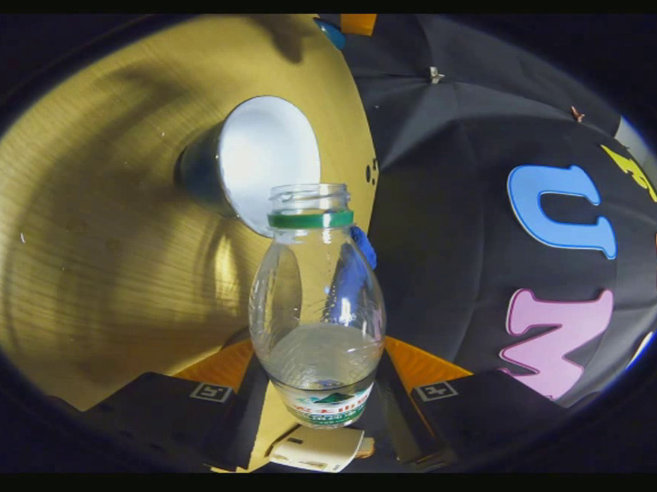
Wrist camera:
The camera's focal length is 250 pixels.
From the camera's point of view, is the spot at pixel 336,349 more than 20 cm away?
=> No
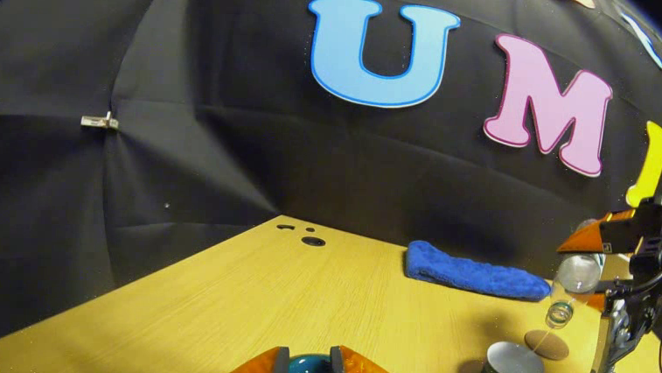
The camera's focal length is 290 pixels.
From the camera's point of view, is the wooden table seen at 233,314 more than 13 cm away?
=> Yes
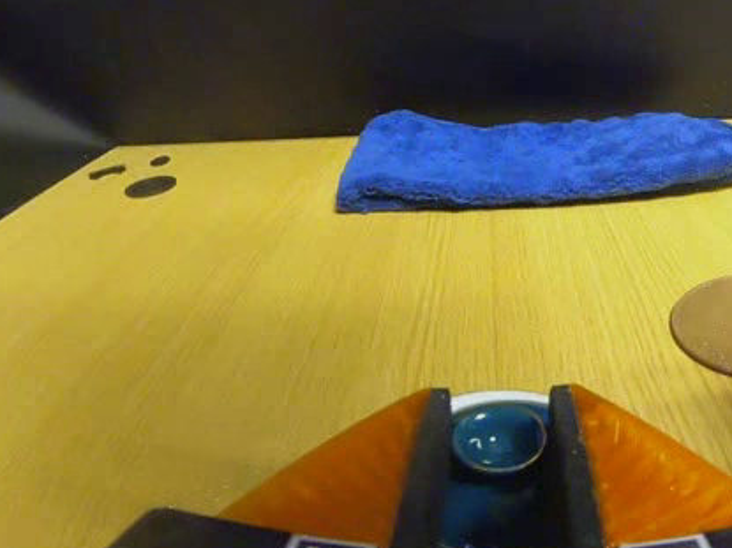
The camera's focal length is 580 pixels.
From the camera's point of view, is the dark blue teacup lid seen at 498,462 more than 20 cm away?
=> No
